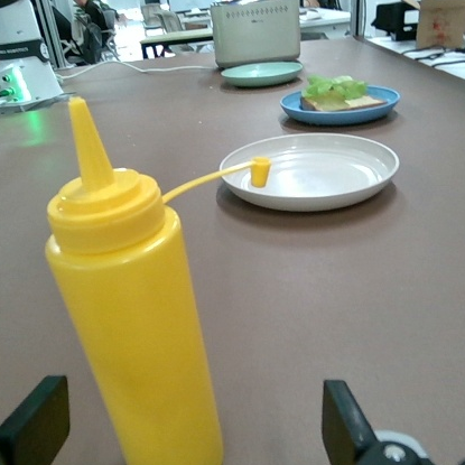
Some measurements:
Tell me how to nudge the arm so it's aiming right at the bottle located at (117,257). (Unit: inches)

0.9 in to the left, 2.2 in up.

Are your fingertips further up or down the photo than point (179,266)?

Down.

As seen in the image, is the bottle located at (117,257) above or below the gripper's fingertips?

Above.

